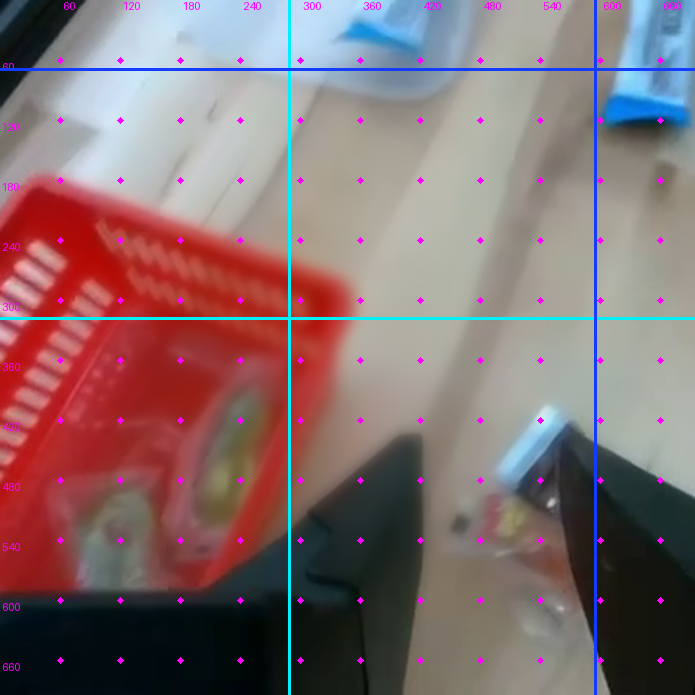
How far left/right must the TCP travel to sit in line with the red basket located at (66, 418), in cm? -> 13.8 cm to the left
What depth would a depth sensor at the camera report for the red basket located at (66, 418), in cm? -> approx. 21.5 cm
